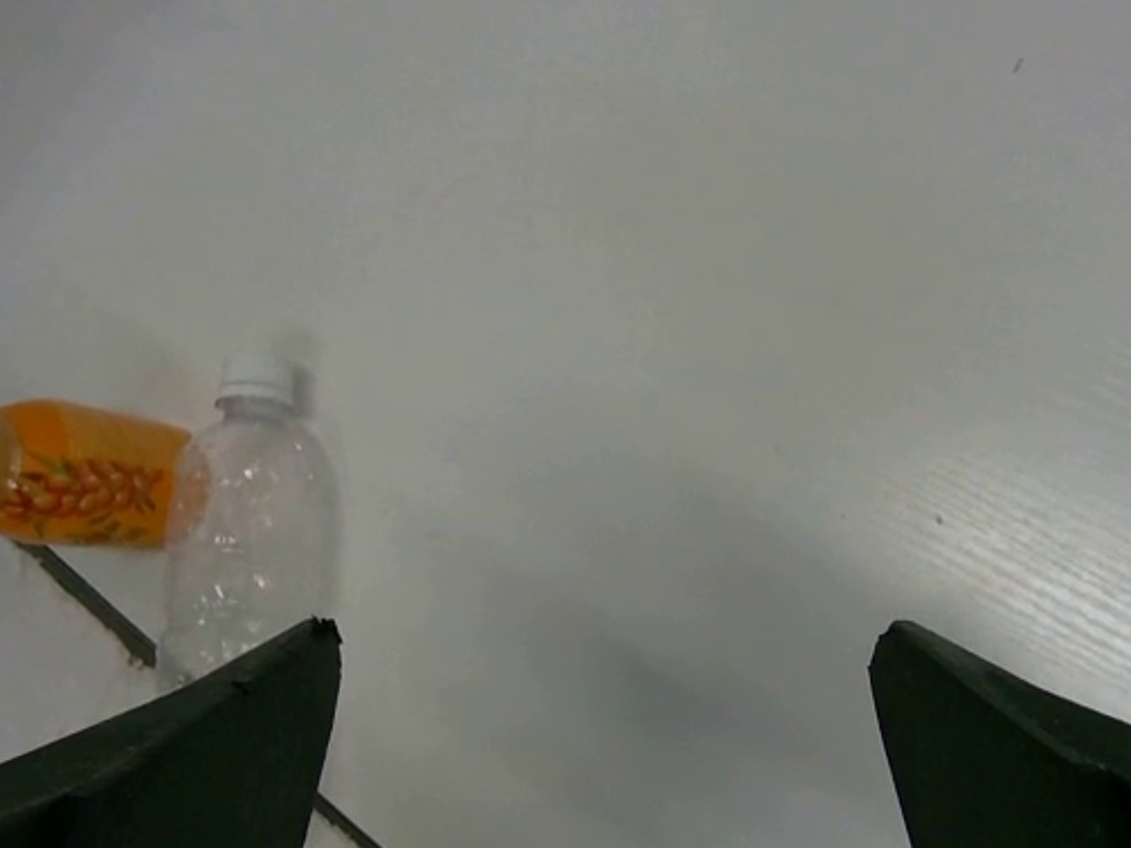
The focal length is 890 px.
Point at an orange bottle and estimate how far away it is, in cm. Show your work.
Location: (48, 471)
Edges: (14, 538), (44, 400)
Span in pixels = √((44 − 14)² + (538 − 400)²) = 141 px
Actual span ≈ 5.9 cm
Depth = focal length × actual span ÷ span in pixels = 890 × 5.9 ÷ 141 = 37.2 cm
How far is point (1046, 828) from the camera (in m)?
0.09
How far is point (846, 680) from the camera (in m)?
0.32
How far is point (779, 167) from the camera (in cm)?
34.9
